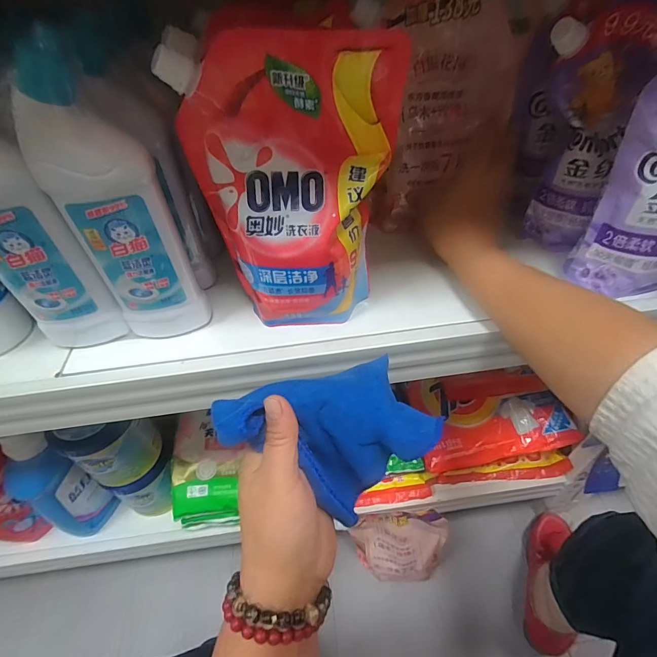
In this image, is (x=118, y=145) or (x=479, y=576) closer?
(x=118, y=145)

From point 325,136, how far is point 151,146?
15.7 cm

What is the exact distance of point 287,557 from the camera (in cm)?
23.3

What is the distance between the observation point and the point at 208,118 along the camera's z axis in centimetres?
28.8

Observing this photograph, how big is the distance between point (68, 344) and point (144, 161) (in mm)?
213

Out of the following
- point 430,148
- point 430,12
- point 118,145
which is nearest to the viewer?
point 118,145

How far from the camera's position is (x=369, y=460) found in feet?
0.988

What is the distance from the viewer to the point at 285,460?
0.819 feet

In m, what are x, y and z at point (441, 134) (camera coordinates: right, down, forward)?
(0.129, -0.221, 0.438)

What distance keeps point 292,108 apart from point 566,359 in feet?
0.890

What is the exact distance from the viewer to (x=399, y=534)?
2.191ft

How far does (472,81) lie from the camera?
1.355ft

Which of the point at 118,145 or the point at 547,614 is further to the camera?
the point at 547,614

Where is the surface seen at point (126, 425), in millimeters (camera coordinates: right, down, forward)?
(-286, 138, 545)

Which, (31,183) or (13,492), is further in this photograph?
(13,492)

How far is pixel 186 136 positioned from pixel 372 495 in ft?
2.043

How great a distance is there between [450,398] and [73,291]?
58.0 cm

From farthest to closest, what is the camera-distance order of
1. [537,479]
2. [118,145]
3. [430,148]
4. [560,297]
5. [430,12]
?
[537,479]
[430,148]
[430,12]
[560,297]
[118,145]

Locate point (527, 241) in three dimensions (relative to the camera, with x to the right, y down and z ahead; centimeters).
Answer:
(24.2, -10.6, 46.6)

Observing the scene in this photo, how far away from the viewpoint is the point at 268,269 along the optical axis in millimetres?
347

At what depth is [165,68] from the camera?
0.248 meters

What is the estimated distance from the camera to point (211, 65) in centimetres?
25.7

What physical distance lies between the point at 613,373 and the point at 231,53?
327mm
